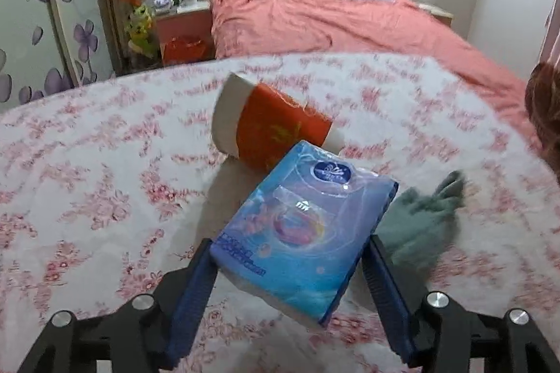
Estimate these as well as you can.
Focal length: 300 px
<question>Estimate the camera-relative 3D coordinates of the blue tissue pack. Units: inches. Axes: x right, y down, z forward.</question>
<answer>(0.1, 0.9, 4.2)</answer>
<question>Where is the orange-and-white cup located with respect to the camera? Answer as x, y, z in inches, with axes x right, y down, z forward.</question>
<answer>(-0.7, -1.1, 6.3)</answer>
